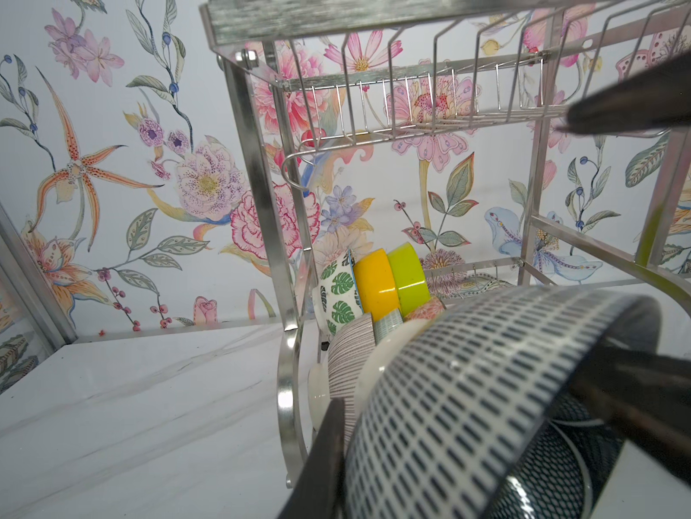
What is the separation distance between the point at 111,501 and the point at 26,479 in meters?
0.117

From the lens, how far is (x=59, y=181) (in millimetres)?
499

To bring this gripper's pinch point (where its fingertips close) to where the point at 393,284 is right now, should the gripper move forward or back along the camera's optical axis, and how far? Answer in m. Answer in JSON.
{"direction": "forward", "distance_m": 0.209}

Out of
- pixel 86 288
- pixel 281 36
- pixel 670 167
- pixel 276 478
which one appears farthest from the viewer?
pixel 86 288

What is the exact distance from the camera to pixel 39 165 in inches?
19.27

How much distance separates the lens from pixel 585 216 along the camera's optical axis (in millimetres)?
483

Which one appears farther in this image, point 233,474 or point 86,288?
point 86,288

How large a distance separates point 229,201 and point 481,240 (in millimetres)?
444

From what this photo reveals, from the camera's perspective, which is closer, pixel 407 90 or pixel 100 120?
pixel 407 90

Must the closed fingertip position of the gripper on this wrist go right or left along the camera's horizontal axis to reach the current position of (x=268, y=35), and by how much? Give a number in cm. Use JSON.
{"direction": "left", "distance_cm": 3.3}

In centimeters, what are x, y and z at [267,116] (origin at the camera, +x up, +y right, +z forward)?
(20.5, -11.8, 45.1)

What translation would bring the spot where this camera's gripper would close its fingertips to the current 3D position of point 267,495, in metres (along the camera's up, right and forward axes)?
(-0.156, -0.077, 0.186)

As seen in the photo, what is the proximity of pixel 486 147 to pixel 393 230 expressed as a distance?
194 millimetres

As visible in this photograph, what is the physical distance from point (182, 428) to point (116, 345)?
0.891 feet

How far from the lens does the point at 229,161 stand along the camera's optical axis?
0.480 m

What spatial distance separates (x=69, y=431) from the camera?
38.6 centimetres

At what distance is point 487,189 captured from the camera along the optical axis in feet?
1.562

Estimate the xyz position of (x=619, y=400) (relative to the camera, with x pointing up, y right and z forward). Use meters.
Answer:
(-0.027, 0.057, 0.057)

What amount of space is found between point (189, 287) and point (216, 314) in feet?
0.219

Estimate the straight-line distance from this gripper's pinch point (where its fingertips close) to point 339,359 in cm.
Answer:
12.4

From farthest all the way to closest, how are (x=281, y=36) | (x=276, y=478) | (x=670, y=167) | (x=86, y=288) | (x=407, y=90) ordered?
(x=86, y=288) > (x=407, y=90) > (x=276, y=478) > (x=670, y=167) > (x=281, y=36)

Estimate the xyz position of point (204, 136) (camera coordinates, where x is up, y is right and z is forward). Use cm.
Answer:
(17.9, -21.7, 46.6)

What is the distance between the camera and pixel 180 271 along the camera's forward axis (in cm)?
55.4

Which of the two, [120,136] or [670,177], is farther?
[120,136]

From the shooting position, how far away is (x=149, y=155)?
1.573 ft

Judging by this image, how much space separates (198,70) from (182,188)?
170 mm

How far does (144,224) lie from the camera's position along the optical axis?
523 millimetres
